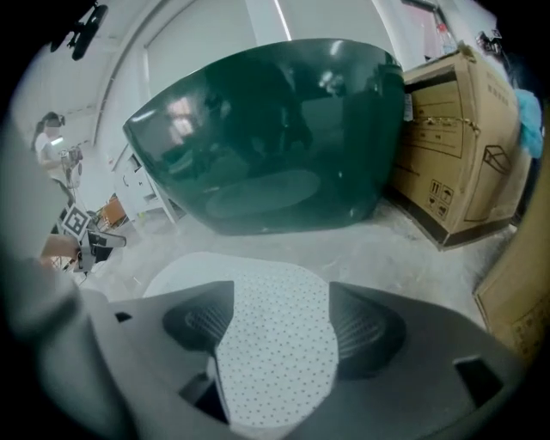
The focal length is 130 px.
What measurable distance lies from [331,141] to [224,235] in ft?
1.773

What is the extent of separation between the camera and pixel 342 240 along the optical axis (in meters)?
0.398

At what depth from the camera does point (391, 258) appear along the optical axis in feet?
0.951

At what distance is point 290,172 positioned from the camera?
32.6 centimetres

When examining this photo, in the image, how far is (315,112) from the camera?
228 millimetres

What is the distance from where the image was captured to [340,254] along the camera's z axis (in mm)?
351

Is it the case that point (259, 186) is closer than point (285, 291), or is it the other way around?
point (285, 291)

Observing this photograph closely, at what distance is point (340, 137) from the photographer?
25.6 cm

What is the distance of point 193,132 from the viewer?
26.3 centimetres

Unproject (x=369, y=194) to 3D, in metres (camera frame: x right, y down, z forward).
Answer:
(0.285, -0.078, 0.357)

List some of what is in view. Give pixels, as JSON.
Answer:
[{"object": "mat", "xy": [275, 353]}]

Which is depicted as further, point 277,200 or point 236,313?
point 277,200

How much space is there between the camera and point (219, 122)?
9.85 inches

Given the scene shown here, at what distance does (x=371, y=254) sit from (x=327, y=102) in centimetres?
40.2

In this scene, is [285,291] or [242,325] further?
[285,291]

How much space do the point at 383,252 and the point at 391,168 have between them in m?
0.256

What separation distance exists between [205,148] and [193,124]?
7.1 cm

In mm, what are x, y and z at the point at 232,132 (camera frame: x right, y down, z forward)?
(-113, -207, 266)
